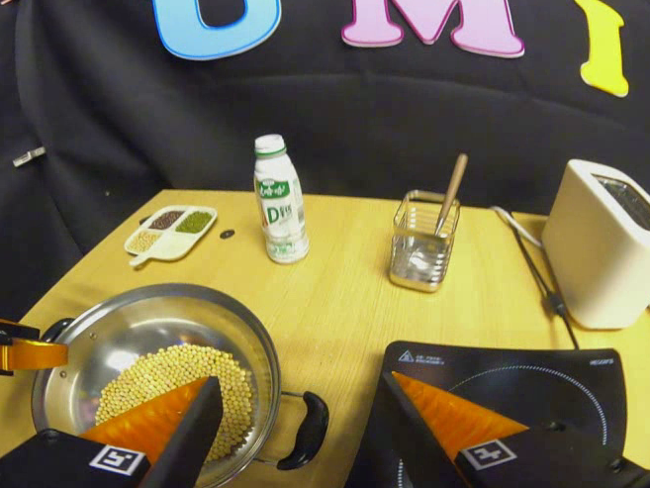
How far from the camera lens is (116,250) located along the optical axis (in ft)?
1.76

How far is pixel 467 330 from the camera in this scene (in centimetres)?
35.3

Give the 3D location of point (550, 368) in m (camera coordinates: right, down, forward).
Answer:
(0.226, 0.138, 0.235)

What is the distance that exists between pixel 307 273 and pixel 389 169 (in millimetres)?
375

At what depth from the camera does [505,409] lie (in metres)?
0.21

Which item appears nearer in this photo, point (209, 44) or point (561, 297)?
point (561, 297)

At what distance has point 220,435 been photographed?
23.0cm

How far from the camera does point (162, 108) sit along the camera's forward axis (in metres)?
0.63

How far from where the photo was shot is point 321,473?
0.22m

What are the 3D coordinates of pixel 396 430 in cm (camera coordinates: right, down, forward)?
(3.4, 9.3, 11.7)

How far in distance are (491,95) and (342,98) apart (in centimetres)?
32.2

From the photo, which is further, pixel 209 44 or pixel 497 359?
pixel 209 44

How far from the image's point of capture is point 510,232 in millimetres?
514

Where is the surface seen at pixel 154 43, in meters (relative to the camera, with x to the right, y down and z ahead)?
(-0.377, -0.528, 0.515)

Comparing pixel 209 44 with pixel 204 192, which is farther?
pixel 204 192

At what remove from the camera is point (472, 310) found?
14.86 inches

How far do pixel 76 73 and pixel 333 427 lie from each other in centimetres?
96.2

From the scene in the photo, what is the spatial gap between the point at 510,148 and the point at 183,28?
31.08 inches

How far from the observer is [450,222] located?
426 mm

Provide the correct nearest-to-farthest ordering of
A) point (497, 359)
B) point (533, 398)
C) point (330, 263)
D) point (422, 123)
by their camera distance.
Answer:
point (533, 398) < point (497, 359) < point (330, 263) < point (422, 123)

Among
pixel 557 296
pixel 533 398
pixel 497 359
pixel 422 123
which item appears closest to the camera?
pixel 533 398

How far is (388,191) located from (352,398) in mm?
557

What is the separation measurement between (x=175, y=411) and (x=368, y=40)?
0.70 m
